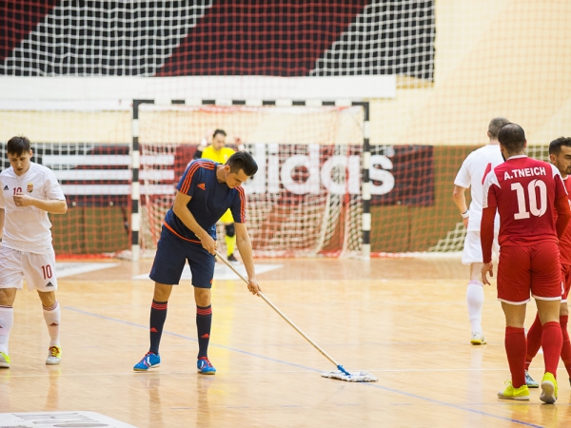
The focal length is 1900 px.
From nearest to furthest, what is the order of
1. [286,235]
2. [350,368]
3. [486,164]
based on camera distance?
[350,368]
[486,164]
[286,235]

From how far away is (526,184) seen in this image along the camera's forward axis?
12.0 meters

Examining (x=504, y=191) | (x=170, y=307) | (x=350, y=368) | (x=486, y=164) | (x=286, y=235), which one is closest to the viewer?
(x=504, y=191)

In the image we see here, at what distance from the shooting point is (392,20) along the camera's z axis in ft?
141

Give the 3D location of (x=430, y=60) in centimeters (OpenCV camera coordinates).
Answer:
(332, -352, 4347)

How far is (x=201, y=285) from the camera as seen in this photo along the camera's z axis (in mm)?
14217

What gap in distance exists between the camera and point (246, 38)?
43509mm

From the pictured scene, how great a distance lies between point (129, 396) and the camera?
12.3m

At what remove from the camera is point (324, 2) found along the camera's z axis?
43.4m

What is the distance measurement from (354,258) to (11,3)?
33.1 feet

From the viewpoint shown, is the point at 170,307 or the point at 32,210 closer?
the point at 32,210

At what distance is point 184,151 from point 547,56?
975 centimetres

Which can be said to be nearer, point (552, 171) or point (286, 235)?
point (552, 171)

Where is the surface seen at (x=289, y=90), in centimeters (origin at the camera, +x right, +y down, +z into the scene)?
(10, -280, 4328)

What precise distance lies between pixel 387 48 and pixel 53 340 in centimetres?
2873

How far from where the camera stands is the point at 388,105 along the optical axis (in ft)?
143

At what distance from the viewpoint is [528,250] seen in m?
11.9

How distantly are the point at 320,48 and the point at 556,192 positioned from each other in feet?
103

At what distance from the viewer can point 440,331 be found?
756 inches

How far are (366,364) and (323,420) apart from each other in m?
4.17

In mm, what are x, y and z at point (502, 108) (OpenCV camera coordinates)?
(4916, -2388, 43147)

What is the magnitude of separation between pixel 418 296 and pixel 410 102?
60.9ft

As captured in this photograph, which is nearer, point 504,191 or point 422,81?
point 504,191
